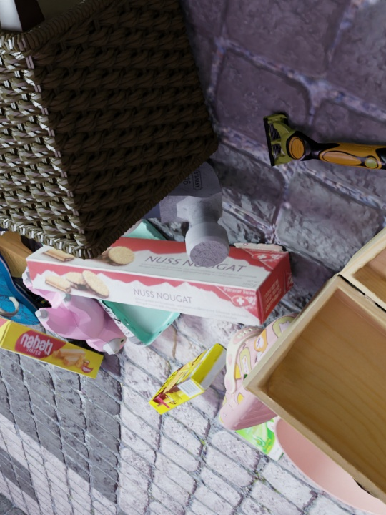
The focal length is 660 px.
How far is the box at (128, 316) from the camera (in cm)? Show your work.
Edge pixels: (143, 220), (142, 345)
Real span ≈ 14.5 cm
Span in the image = √((143 - 142)² + (345 - 220)²) = 125 px
Depth = focal length × real span / span in the image = 660 × 14.5 / 125 = 76.6 cm
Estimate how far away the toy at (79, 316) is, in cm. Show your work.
Edge pixels: (26, 287), (121, 331)
Real span ≈ 13.9 cm
Span in the image = √((121 - 26)² + (331 - 287)²) = 105 px
Depth = focal length × real span / span in the image = 660 × 13.9 / 105 = 87.4 cm
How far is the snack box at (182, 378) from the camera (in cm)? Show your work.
Edge pixels: (150, 405), (225, 354)
Real span ≈ 11.5 cm
Span in the image = √((225 - 150)² + (405 - 354)²) = 91 px
Depth = focal length × real span / span in the image = 660 × 11.5 / 91 = 83.4 cm
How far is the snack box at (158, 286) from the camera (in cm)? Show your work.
Edge pixels: (28, 271), (292, 285)
Real span ≈ 26.6 cm
Span in the image = √((292 - 28)² + (285 - 271)²) = 264 px
Depth = focal length × real span / span in the image = 660 × 26.6 / 264 = 66.5 cm
